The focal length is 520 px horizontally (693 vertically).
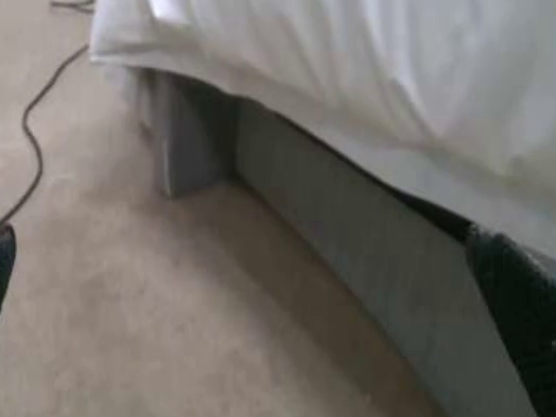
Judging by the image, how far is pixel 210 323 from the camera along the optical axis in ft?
2.183

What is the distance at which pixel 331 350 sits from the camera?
2.180 feet

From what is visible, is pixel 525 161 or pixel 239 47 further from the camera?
pixel 239 47

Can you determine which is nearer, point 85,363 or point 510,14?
point 510,14

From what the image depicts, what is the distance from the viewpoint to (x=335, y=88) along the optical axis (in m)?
0.527

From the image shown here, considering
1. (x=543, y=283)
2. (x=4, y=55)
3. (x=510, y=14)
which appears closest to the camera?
(x=543, y=283)

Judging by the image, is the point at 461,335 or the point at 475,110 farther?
the point at 461,335

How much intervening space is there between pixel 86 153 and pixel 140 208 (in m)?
0.193

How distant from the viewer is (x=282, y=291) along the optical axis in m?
0.727

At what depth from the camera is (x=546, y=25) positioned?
1.254 ft

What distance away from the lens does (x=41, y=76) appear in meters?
1.199

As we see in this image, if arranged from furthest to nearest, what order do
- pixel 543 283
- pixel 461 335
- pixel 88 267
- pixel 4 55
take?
pixel 4 55 > pixel 88 267 > pixel 461 335 > pixel 543 283

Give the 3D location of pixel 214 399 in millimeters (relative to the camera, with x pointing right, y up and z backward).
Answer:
(-72, -161, -584)

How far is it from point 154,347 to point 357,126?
1.002ft

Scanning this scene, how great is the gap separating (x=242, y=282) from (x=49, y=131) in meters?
0.529

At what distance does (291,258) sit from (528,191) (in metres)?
0.401

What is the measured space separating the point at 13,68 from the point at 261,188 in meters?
0.740

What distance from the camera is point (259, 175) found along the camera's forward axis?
2.878ft

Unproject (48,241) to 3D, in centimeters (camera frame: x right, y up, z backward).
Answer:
(-35.1, -3.7, -75.8)

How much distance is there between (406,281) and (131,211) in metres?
0.444

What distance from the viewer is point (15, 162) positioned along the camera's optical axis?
92.0cm

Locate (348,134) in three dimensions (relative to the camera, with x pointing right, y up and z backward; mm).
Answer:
(69, 57, -550)

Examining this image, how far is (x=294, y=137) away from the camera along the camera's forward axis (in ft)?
2.558
